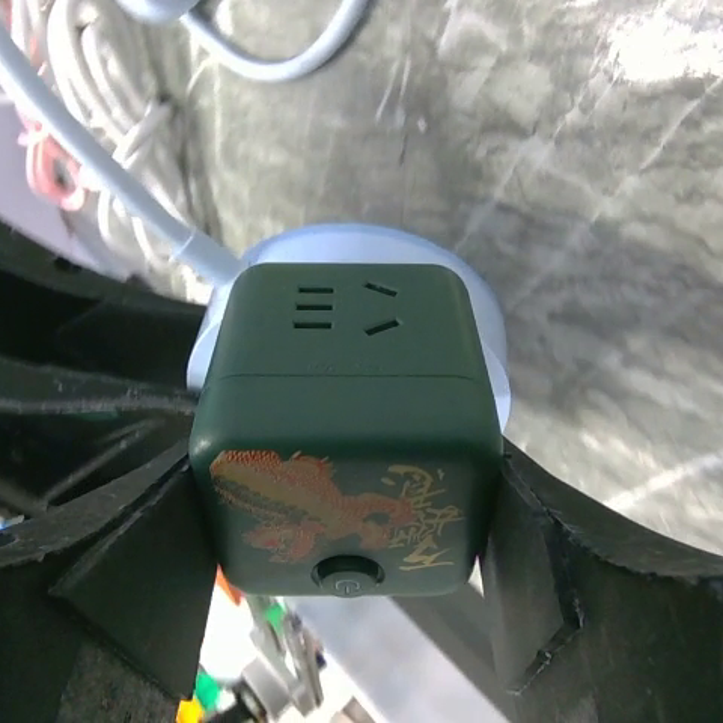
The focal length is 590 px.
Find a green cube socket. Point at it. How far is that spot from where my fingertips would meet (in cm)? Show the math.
Where the fingertips would meet: pixel (351, 432), depth ~ 14.9 cm
Green cube socket: pixel (347, 437), depth ~ 10.0 cm
Ahead = object depth - fingertip depth = 10.0 - 14.9 = -4.9 cm
Right of the fingertips ~ 0.1 cm
Down from the fingertips ~ -0.5 cm
Total distance = sqrt(ahead**2 + right**2 + down**2) = sqrt((-4.9)**2 + 0.1**2 + (-0.5)**2) = 4.9 cm
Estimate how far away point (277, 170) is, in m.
0.284
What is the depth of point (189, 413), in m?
0.182
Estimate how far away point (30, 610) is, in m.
0.062
